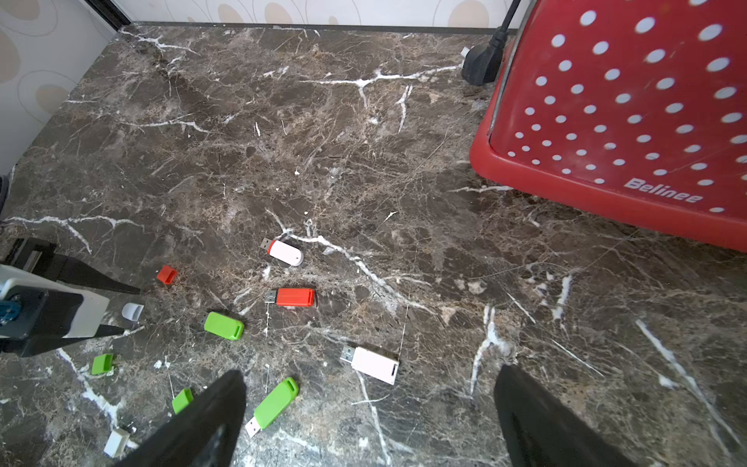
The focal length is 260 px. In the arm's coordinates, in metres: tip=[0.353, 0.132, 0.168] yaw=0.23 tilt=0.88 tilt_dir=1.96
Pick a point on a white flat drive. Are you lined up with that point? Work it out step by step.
White flat drive: at (374, 364)
Where the gripper would land if lowered vertically: (406, 363)
Offset right in the picture ≈ -0.028 m
Offset up in the picture ≈ -0.001 m
Picture right, in the arm's axes = (cos(yaw), sin(yaw)) = (cos(0.23), sin(0.23)) = (0.974, 0.228)
Picture up, in the arm's axes = (-sin(yaw), cos(yaw)) = (-0.228, 0.974)
Move = offset right · picture right + offset up · picture up = -0.028 · (0.974, 0.228) + (-0.001) · (-0.228, 0.974) = (-0.027, -0.007) m
New position = tip + move = (0.353, 0.132) + (-0.027, -0.007) = (0.326, 0.125) m
Length of the move = √((-0.027)² + (-0.007)²) = 0.028 m
Lined up (within 0.02 m)? 0.028 ≥ 0.02, so no
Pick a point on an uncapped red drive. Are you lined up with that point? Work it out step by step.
Uncapped red drive: at (294, 296)
Where the gripper would land if lowered vertically: (406, 363)
Offset right in the picture ≈ -0.112 m
Offset up in the picture ≈ 0.057 m
Picture right, in the arm's axes = (cos(yaw), sin(yaw)) = (cos(0.23), sin(0.23)) = (0.974, 0.228)
Picture up, in the arm's axes = (-sin(yaw), cos(yaw)) = (-0.228, 0.974)
Move = offset right · picture right + offset up · picture up = -0.112 · (0.974, 0.228) + 0.057 · (-0.228, 0.974) = (-0.122, 0.030) m
New position = tip + move = (0.353, 0.132) + (-0.122, 0.030) = (0.231, 0.162) m
Length of the move = √((-0.122)² + 0.030²) = 0.126 m
Lined up (within 0.02 m)? 0.126 ≥ 0.02, so no
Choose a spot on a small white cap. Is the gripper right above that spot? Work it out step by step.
Small white cap: at (115, 442)
Where the gripper would land if lowered vertically: (406, 363)
Offset right in the picture ≈ -0.293 m
Offset up in the picture ≈ -0.071 m
Picture right, in the arm's axes = (cos(yaw), sin(yaw)) = (cos(0.23), sin(0.23)) = (0.974, 0.228)
Picture up, in the arm's axes = (-sin(yaw), cos(yaw)) = (-0.228, 0.974)
Move = offset right · picture right + offset up · picture up = -0.293 · (0.974, 0.228) + (-0.071) · (-0.228, 0.974) = (-0.269, -0.136) m
New position = tip + move = (0.353, 0.132) + (-0.269, -0.136) = (0.084, -0.004) m
Length of the move = √((-0.269)² + (-0.136)²) = 0.301 m
Lined up (within 0.02 m)? 0.301 ≥ 0.02, so no
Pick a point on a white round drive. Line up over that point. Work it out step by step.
White round drive: at (286, 251)
Where the gripper would land if lowered vertically: (406, 363)
Offset right in the picture ≈ -0.127 m
Offset up in the picture ≈ 0.104 m
Picture right, in the arm's axes = (cos(yaw), sin(yaw)) = (cos(0.23), sin(0.23)) = (0.974, 0.228)
Picture up, in the arm's axes = (-sin(yaw), cos(yaw)) = (-0.228, 0.974)
Move = offset right · picture right + offset up · picture up = -0.127 · (0.974, 0.228) + 0.104 · (-0.228, 0.974) = (-0.147, 0.072) m
New position = tip + move = (0.353, 0.132) + (-0.147, 0.072) = (0.206, 0.204) m
Length of the move = √((-0.147)² + 0.072²) = 0.164 m
Already lined up (within 0.02 m)? 0.164 ≥ 0.02, so no
